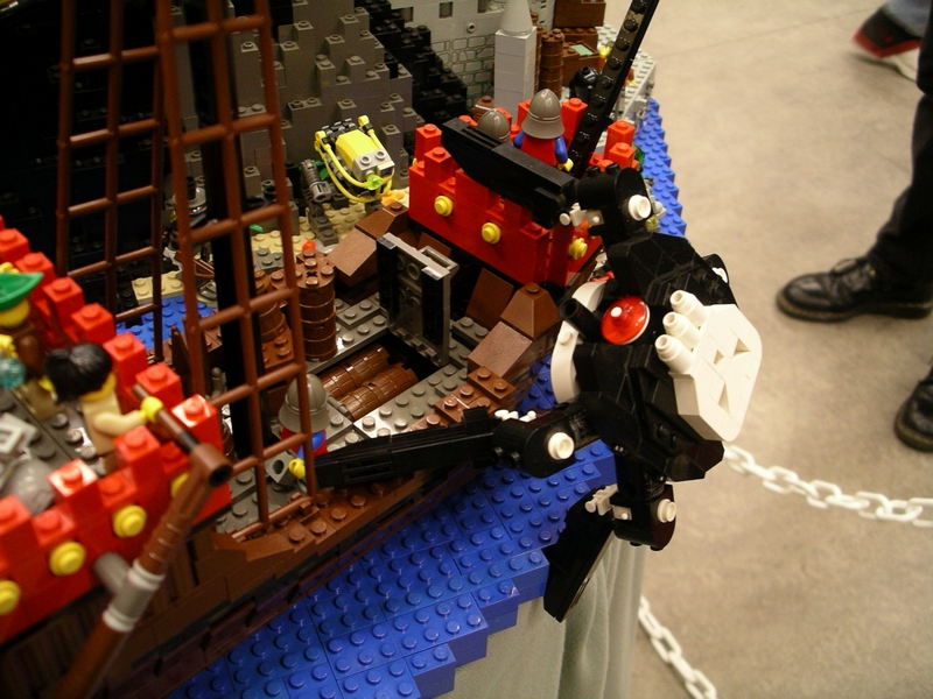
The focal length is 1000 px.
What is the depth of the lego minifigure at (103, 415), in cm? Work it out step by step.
Opposite edges: (45, 358), (115, 464)
Real span ≈ 3.2 cm
Span in pixels = sqrt((115 - 45)^2 + (464 - 358)^2) = 127 px
Depth = focal length * real span / span in pixels = 1000 * 3.2 / 127 = 25.2 cm
